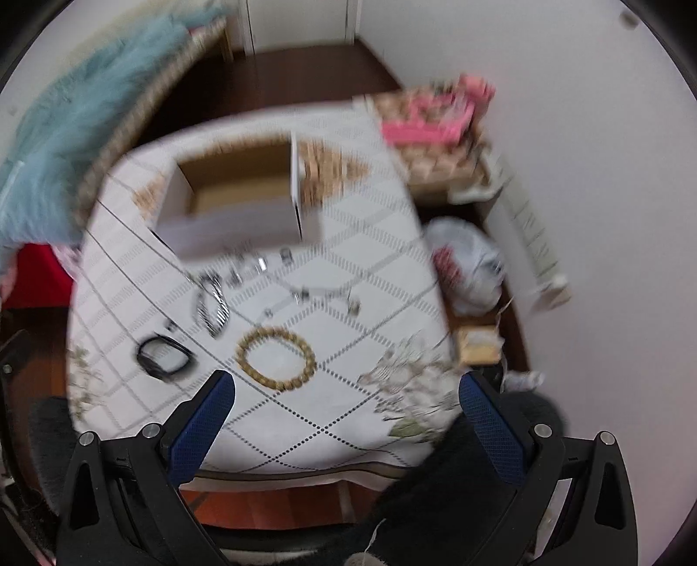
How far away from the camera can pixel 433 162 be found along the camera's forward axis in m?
0.682

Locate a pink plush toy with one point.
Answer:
(436, 117)

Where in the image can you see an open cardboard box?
(238,204)

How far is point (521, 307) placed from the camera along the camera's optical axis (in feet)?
2.155

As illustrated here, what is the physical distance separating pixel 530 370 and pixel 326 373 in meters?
0.673

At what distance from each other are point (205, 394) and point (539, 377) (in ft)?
2.421

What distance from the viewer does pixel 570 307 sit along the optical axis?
0.470 m

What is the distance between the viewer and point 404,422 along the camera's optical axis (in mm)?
256

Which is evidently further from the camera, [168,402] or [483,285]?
[483,285]

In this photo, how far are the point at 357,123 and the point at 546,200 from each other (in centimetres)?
48.2

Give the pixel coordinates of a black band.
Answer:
(164, 357)

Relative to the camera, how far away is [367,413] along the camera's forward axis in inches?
10.21

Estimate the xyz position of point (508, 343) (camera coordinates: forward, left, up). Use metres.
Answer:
(0.708, -0.499, -0.145)

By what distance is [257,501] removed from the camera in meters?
0.563

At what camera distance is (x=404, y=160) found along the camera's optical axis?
0.691 m

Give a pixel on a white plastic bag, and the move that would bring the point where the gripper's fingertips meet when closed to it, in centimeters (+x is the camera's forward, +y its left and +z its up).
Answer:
[471,265], offset (49.5, -31.5, 11.5)

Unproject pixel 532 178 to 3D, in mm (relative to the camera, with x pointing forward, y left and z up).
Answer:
(517, -477, 303)

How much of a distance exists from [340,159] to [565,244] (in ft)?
1.746

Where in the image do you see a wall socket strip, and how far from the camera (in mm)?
(536, 243), 559 mm

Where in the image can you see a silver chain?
(212, 306)

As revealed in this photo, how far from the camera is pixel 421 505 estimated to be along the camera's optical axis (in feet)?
0.608
